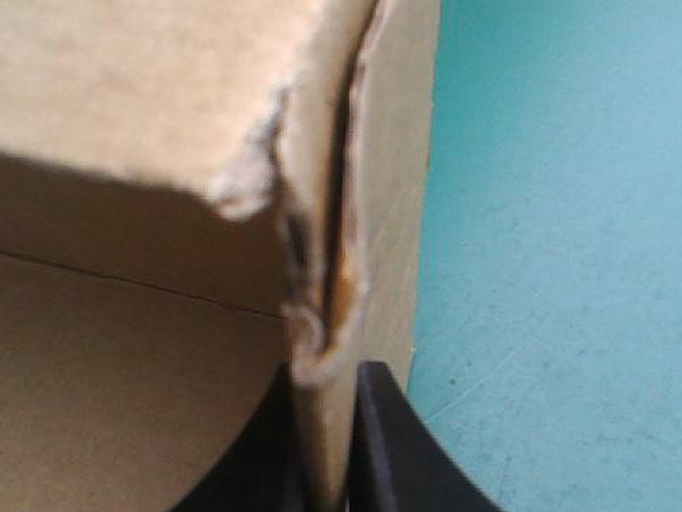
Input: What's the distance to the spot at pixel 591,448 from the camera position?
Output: 24 cm
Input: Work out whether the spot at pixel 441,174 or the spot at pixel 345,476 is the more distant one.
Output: The spot at pixel 441,174
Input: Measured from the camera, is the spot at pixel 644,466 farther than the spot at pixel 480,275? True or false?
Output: False
